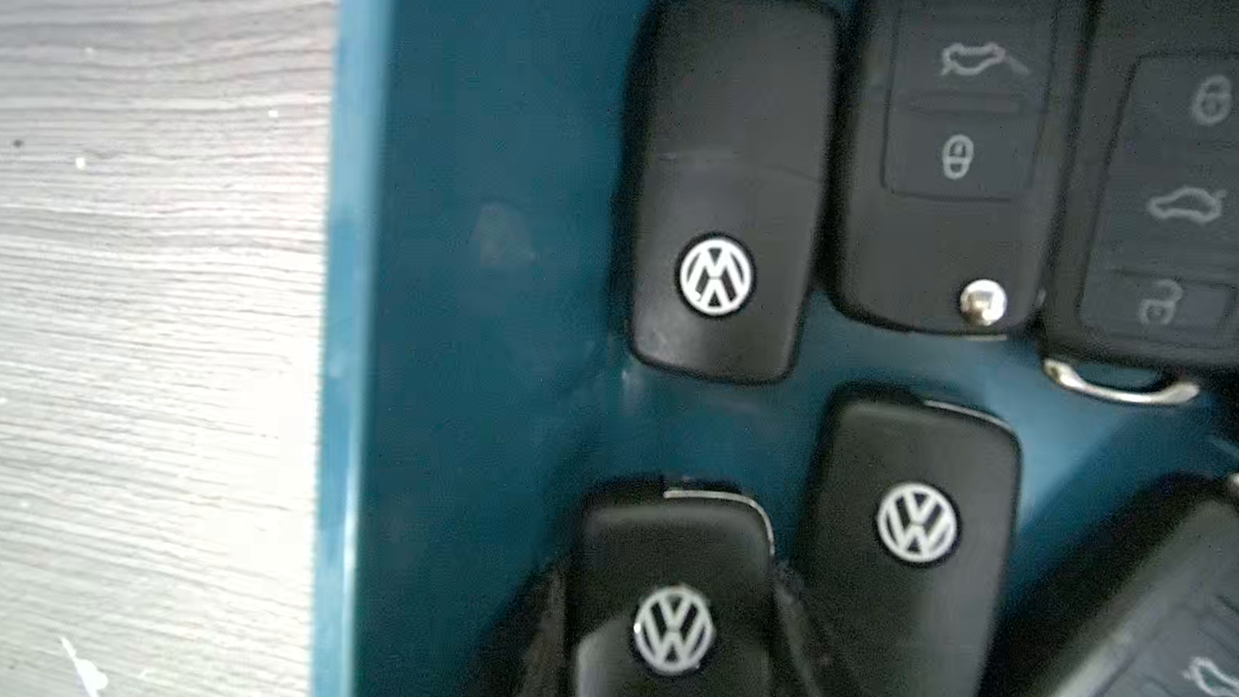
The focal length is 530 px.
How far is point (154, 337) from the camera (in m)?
0.143
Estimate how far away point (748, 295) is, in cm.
8.2
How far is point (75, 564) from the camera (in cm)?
16.0
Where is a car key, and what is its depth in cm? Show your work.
Pixel: (669, 550)
Edges: (567, 622), (776, 622)
Apparent span = 776 − 567 = 209 px
Physical span ≈ 3.1 cm
Depth = focal length × physical span / apparent span = 530 × 3.1 / 209 = 7.9 cm
